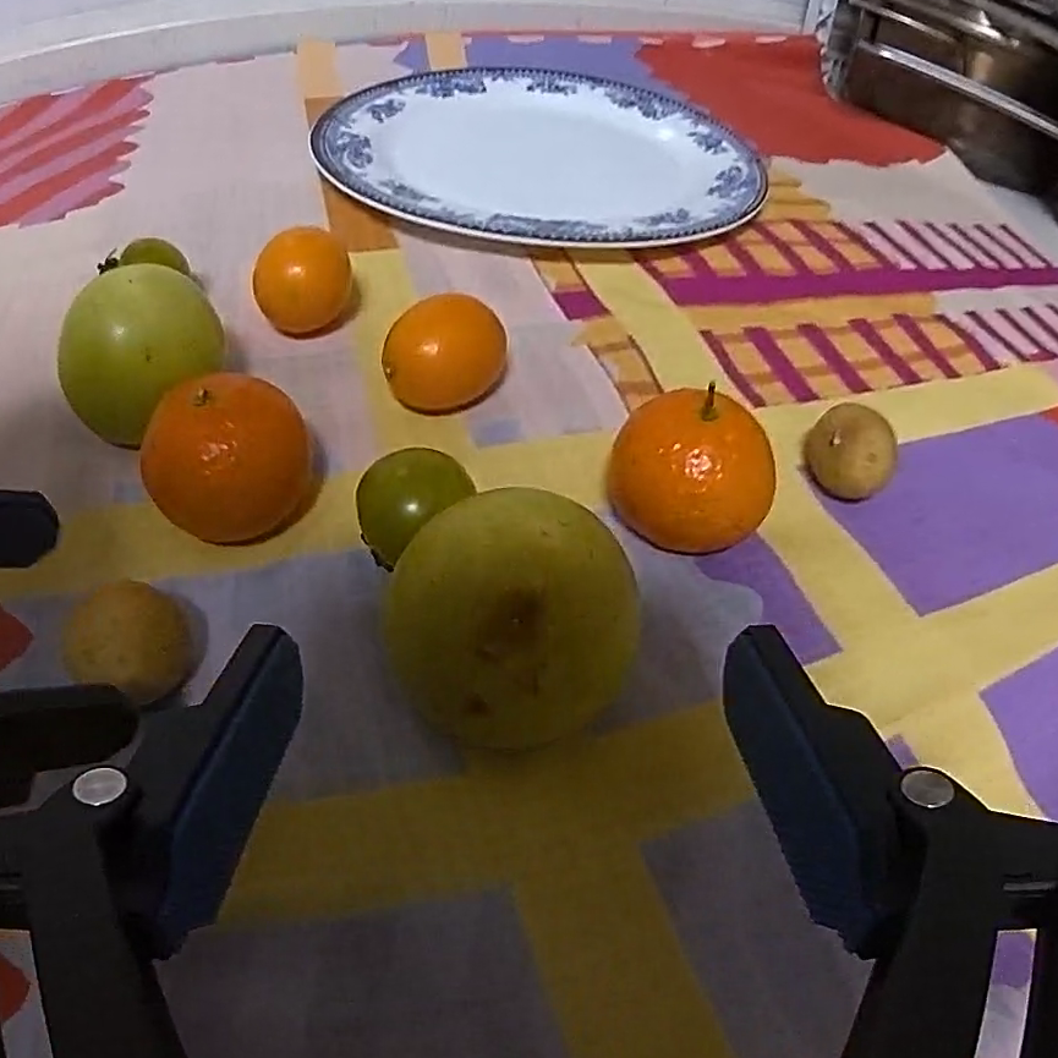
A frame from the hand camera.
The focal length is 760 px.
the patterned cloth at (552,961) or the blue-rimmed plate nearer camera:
patterned cloth
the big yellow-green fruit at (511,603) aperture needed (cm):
4.4
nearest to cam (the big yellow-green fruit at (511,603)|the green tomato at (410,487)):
big yellow-green fruit
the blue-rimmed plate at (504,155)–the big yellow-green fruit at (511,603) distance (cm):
27.9
